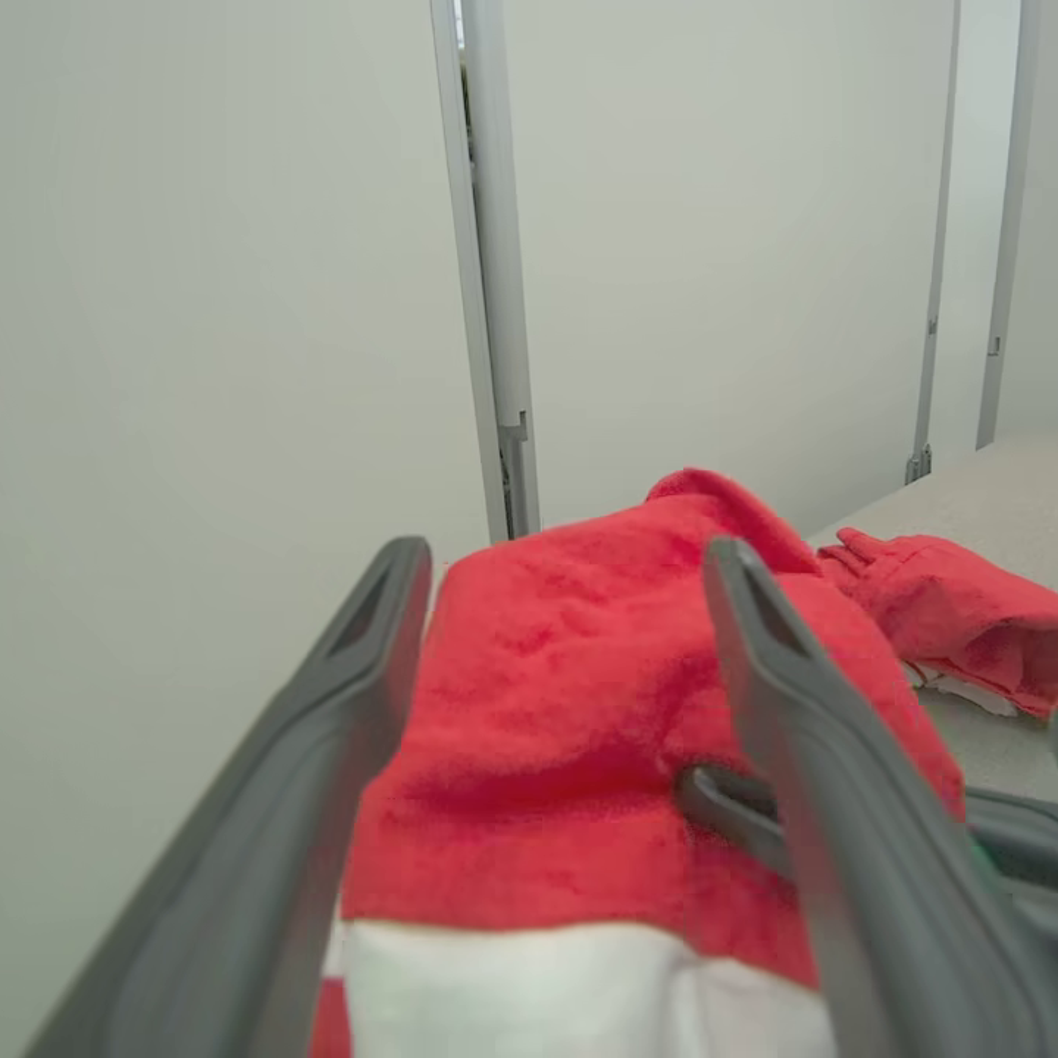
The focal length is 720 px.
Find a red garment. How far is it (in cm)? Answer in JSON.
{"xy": [983, 626], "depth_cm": 41.9}
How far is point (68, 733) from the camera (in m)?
0.541
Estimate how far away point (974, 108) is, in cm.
117.2
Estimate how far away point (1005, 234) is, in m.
1.196
